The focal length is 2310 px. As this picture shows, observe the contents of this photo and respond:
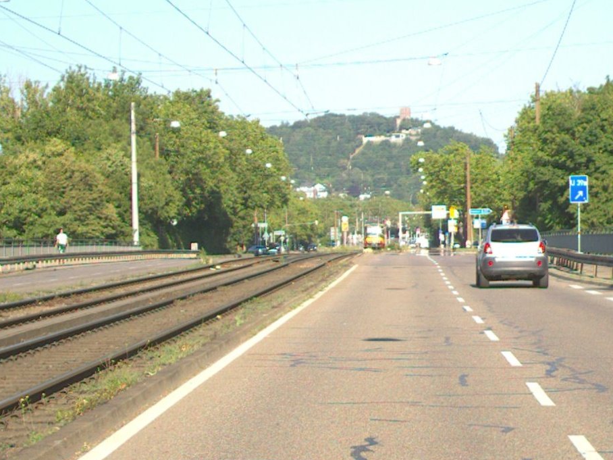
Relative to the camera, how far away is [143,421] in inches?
711

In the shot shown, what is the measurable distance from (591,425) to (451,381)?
502 cm

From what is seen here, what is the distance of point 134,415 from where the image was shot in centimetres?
1792

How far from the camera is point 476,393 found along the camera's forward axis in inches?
841

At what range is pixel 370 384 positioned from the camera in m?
22.5

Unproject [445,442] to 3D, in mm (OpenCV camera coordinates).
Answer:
(997, 1507, 16495)

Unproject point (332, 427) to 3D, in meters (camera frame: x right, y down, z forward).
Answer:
(0.20, 1.51, 17.75)

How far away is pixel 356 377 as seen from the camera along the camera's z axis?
2358 cm

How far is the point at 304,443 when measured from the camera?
1641 cm

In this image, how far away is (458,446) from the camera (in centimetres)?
1620

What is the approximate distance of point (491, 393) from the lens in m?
21.4

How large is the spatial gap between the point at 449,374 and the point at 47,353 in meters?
6.66

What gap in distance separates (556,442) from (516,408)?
309cm

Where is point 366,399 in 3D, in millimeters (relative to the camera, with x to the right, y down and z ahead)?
(536, 1501, 20581)

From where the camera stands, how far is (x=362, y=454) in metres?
15.7

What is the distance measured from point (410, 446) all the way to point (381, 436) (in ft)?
2.78
